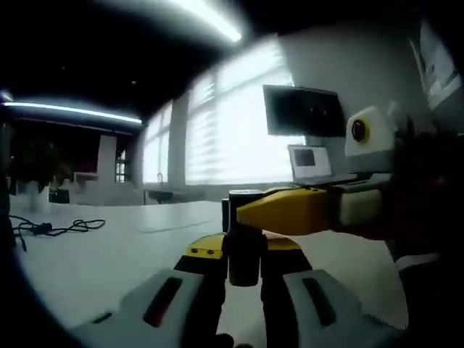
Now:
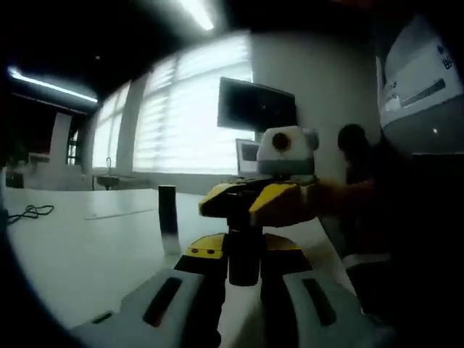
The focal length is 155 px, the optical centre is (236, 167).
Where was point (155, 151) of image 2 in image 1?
[206, 164]
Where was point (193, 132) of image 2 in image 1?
[244, 142]
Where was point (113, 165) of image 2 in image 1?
[165, 180]
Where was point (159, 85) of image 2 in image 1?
[203, 101]
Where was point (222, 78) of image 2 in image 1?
[264, 86]
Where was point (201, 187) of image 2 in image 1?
hidden
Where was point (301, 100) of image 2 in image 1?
[345, 96]
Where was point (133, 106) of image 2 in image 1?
[178, 123]
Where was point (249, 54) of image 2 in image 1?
[283, 58]
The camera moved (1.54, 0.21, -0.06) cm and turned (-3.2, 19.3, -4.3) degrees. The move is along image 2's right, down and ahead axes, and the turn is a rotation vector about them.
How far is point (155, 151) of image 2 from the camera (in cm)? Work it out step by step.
In image 1: (206, 164)
Lens distortion: too large to triangulate
Estimated depth ≈ 177.1 cm
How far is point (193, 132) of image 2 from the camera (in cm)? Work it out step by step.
In image 1: (244, 142)
Lens distortion: small
Corrected for the turn = (244, 142) rotated by (3.2, -19.3, 4.3) degrees = (193, 130)
Shift in y = 130 − 132 = -2 px, too small to triangulate
Estimated depth ≈ 158.5 cm
